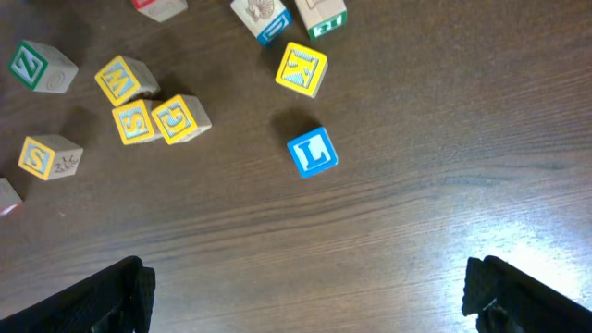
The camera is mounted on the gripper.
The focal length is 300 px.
Q: From the camera's point of view, how much farther is the spot at [200, 308] than the spot at [573, 68]?
a. 7.7 cm b. 13.3 cm
A: a
Q: what is distance of the spot at [55, 180] to the camera
a. 141.8 cm b. 30.0 cm c. 65.2 cm
A: b
Q: Range to the spot at [238, 82]?
a. 25.9 cm b. 46.7 cm
A: a
Q: Guess how far the spot at [64, 135] is from the lens.
a. 29.0 cm b. 62.8 cm c. 13.4 cm d. 136.1 cm
A: a
Q: What is the depth value of the spot at [58, 215]?
a. 30.6 cm b. 17.5 cm
A: a
Q: Depth of the spot at [399, 211] from the viewer?
a. 83.0 cm b. 56.1 cm c. 25.7 cm d. 38.0 cm
A: c
Q: Not the pixel distance, the real one: how far is the spot at [573, 68] from the spot at [200, 308]?
a. 37.9 cm b. 23.3 cm
A: a
Q: Give the 3D distance separating the spot at [58, 215] and the spot at [55, 180].
a. 1.8 cm b. 3.7 cm
A: b
